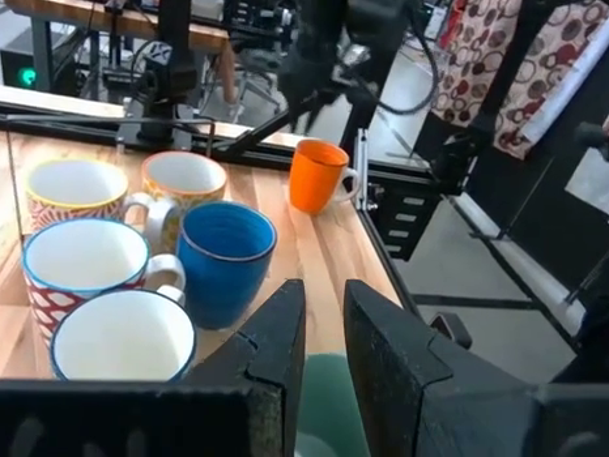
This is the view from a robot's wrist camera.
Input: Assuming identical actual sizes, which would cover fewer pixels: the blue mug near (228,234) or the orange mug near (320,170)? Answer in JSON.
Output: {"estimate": "the orange mug"}
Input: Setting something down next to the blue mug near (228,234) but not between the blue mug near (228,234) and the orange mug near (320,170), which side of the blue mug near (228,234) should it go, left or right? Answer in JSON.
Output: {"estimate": "left"}
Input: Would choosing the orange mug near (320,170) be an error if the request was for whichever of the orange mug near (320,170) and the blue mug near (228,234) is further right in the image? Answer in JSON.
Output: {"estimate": "no"}
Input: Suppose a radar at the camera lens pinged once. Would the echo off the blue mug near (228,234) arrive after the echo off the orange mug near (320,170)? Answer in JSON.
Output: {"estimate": "no"}
